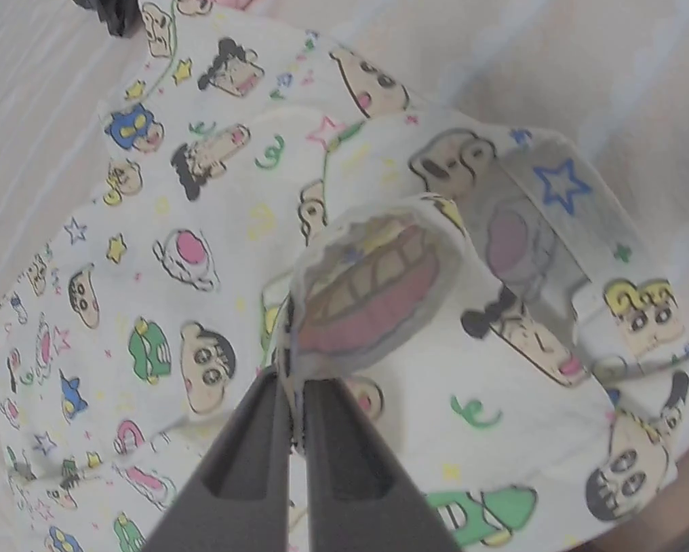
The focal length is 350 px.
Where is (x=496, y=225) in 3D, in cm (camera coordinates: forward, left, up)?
(17.0, -7.6, 2.2)

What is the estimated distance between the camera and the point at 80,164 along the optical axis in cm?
26.1

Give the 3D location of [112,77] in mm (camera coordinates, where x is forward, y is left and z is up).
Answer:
(252, 222, 181)

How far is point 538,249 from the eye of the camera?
16.5cm

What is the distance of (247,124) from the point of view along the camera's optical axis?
198 millimetres

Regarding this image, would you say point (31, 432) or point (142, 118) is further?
point (31, 432)

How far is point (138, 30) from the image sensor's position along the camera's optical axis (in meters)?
0.24

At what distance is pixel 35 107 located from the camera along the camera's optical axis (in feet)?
0.98

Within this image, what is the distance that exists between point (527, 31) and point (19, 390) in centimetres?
54.0

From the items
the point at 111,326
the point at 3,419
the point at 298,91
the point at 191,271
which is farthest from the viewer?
the point at 3,419

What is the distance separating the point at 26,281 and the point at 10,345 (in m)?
0.09

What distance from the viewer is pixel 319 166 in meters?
0.19

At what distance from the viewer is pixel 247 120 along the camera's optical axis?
0.20 metres

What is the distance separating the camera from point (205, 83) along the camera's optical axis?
20.5 cm

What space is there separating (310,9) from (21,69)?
0.50 meters

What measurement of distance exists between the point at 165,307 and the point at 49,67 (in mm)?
385

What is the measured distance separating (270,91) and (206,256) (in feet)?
0.36

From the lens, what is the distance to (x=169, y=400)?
220 millimetres

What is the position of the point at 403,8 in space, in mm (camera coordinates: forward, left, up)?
(177, -43, 161)

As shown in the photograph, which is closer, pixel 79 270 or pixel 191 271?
pixel 191 271

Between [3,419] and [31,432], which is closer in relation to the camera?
[31,432]

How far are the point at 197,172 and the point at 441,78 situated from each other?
0.16 meters

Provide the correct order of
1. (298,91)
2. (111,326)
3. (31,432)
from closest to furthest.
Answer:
(298,91) → (111,326) → (31,432)
